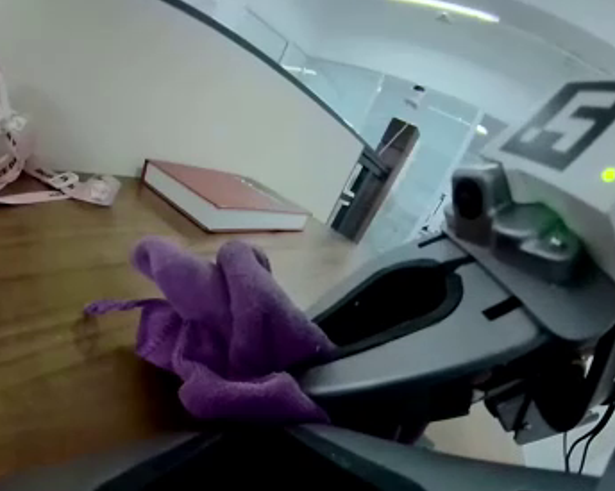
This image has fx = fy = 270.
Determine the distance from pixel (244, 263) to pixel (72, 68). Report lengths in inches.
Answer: 13.5 inches
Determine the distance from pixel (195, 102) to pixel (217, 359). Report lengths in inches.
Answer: 16.5 inches
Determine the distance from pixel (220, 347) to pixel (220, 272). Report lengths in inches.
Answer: 1.3 inches
